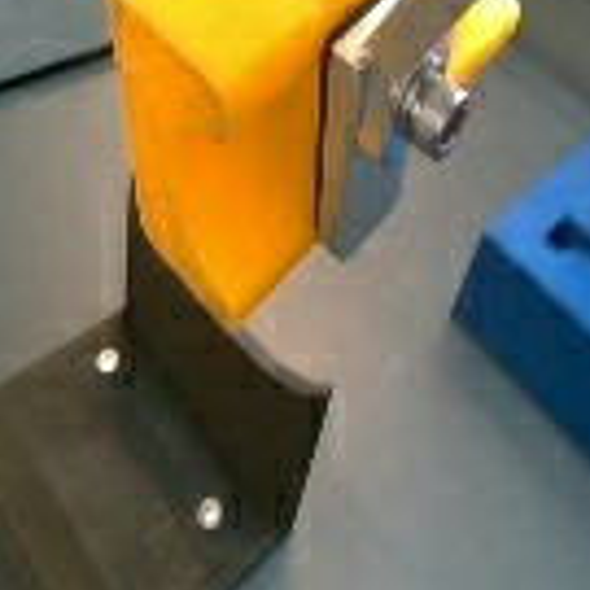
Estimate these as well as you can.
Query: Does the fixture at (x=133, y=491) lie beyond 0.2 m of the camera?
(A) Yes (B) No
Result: (A)
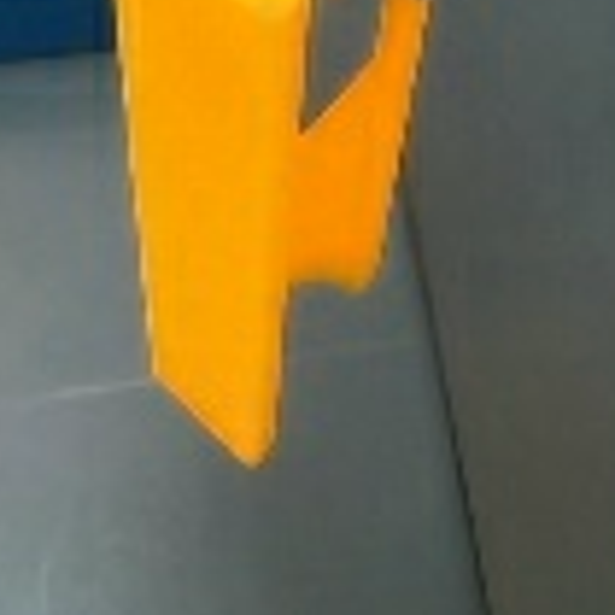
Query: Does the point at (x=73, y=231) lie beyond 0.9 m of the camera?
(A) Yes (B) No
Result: (B)
